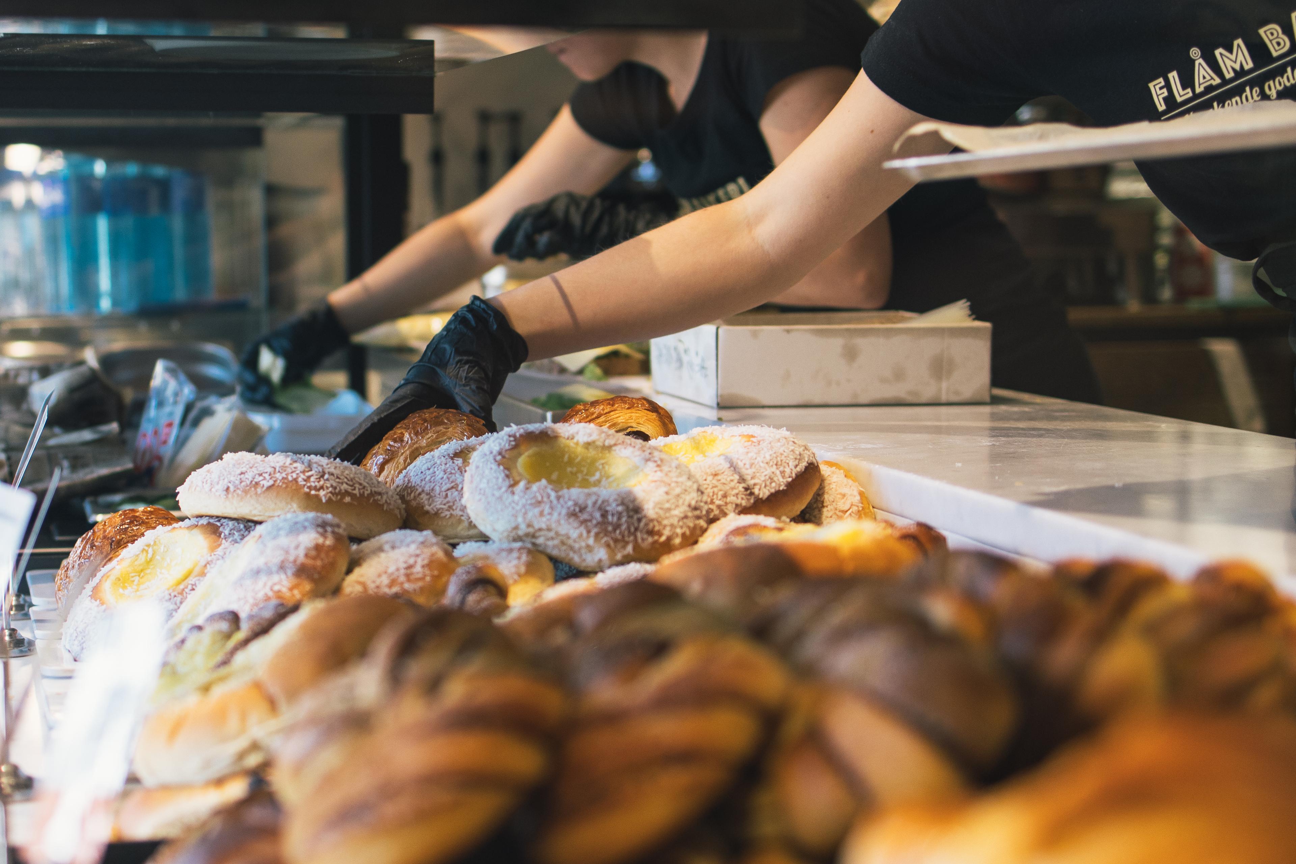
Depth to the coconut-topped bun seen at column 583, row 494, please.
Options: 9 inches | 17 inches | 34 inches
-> 34 inches
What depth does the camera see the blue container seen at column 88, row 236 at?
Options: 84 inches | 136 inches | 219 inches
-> 84 inches
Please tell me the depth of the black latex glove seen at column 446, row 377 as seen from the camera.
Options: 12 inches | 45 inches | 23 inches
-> 45 inches
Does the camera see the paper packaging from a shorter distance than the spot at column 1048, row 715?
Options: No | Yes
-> No
